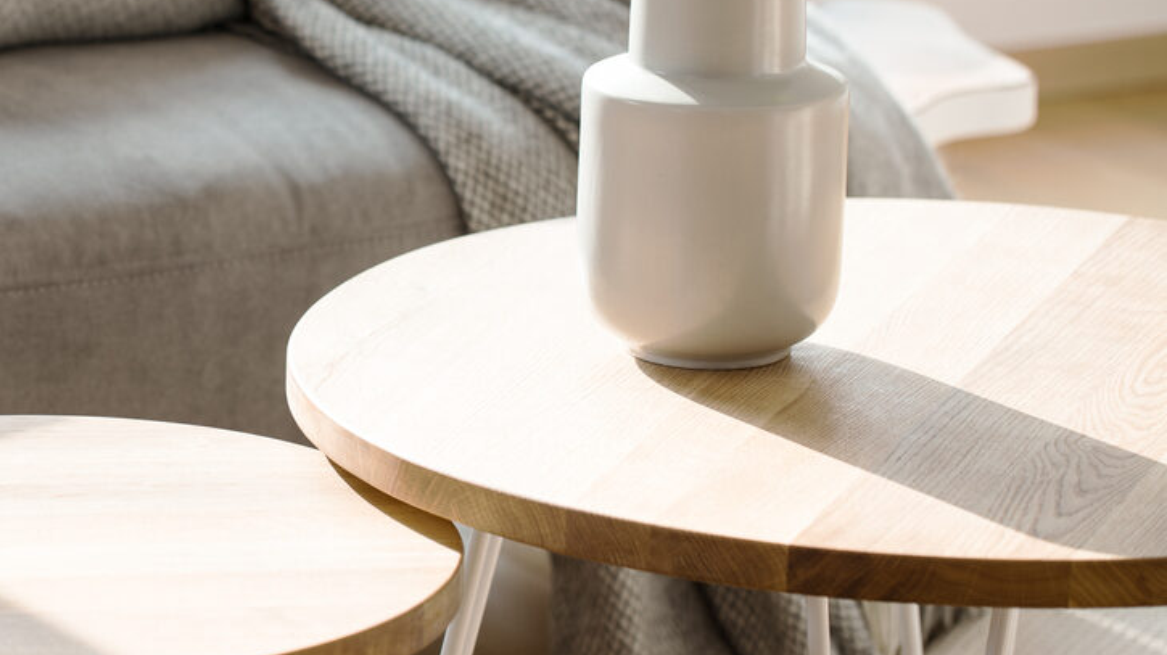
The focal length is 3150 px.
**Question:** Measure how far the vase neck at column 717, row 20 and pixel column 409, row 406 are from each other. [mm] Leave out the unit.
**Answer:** 293

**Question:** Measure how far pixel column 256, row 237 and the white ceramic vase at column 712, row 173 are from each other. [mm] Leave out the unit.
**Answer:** 790

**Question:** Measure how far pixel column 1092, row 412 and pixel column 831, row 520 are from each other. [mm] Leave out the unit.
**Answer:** 229

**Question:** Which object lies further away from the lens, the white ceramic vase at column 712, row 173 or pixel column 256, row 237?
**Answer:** pixel column 256, row 237

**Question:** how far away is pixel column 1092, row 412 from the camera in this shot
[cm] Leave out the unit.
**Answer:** 183.7

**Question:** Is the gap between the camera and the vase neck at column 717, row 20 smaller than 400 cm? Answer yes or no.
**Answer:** yes

